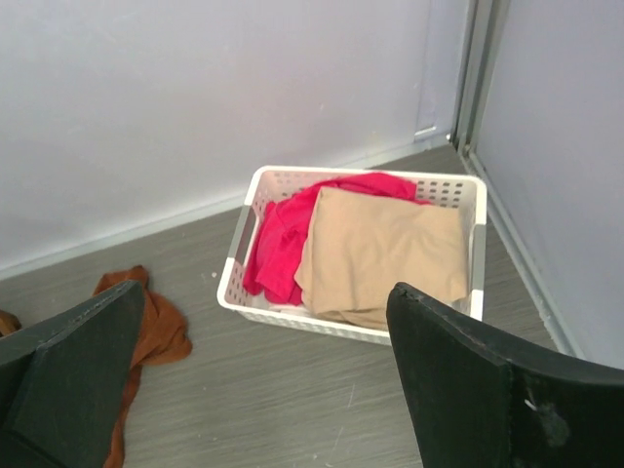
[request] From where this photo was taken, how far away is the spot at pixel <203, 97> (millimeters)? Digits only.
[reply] 519
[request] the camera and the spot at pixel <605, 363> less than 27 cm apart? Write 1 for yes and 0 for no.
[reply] 0
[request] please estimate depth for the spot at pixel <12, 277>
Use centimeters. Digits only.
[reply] 69.1
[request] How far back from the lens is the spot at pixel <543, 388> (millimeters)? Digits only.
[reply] 68
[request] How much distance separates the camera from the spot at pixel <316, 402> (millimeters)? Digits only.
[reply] 513
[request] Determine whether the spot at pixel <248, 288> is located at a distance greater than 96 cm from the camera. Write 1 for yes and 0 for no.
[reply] 0
